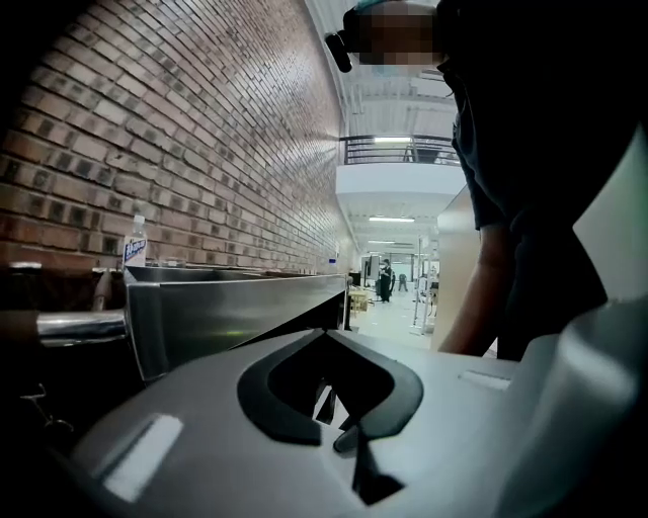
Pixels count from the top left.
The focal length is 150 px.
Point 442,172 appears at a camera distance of 2.15 m.
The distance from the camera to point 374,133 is 3.61 m.
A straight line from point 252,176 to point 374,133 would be 4.66 m long.
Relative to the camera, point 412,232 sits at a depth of 4.34 m.
